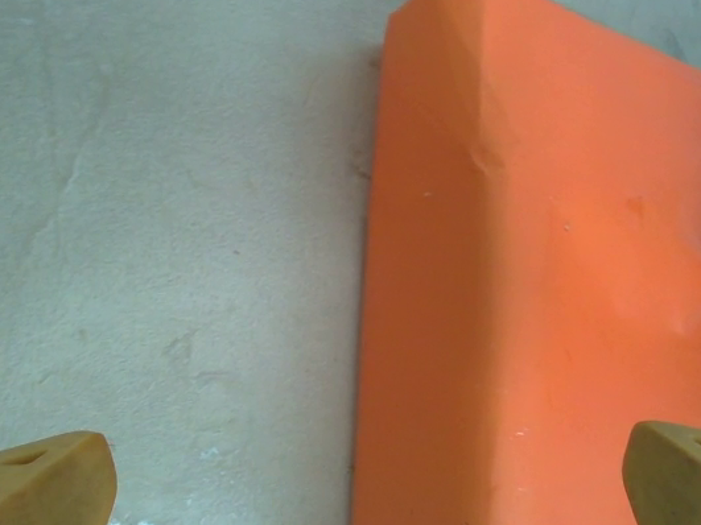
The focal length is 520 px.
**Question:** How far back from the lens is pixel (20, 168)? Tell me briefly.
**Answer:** 14.1 cm or so.

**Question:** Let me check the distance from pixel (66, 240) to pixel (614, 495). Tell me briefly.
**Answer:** Looks like 18.7 cm.

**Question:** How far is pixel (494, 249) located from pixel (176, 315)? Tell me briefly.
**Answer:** 9.9 cm or so.

